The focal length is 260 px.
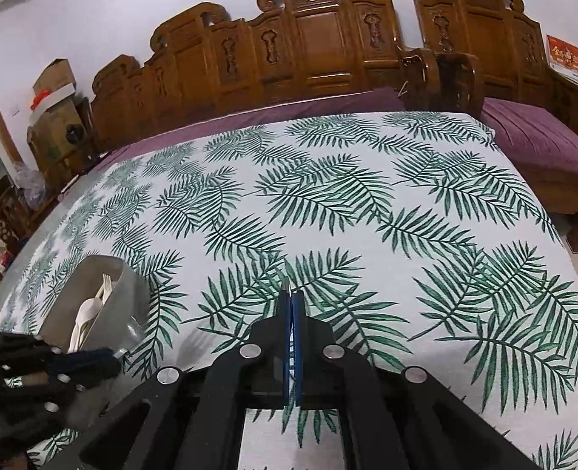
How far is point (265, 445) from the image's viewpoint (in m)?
0.143

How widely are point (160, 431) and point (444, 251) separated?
0.262 meters

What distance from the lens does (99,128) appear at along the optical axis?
1.529 m

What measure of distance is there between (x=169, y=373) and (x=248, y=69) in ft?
4.436

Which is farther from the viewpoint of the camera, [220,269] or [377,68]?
[377,68]

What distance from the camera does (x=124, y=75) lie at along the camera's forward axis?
1250 mm

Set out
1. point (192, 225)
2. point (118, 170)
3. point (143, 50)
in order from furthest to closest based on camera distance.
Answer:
1. point (143, 50)
2. point (118, 170)
3. point (192, 225)

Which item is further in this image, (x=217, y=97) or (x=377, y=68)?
(x=217, y=97)

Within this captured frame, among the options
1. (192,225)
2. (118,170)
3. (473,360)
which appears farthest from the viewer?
(118,170)

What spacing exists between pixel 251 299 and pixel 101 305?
215 mm

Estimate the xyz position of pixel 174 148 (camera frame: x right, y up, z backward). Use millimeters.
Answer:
(-326, 246, -667)

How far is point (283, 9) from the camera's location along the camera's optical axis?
892mm

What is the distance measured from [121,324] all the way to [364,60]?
1.230m

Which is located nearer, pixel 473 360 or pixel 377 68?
pixel 473 360

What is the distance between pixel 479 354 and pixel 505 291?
0.071 meters

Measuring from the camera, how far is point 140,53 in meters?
1.164

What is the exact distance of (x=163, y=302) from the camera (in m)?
0.266

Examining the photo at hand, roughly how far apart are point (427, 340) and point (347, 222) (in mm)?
157

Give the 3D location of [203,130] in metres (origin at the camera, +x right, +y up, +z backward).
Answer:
(-0.399, 0.489, -1.115)

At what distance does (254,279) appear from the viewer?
26.3cm

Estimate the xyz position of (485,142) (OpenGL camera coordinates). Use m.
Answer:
(0.350, 0.164, -0.348)

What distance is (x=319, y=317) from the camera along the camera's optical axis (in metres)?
0.215

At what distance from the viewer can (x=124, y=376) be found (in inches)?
7.97
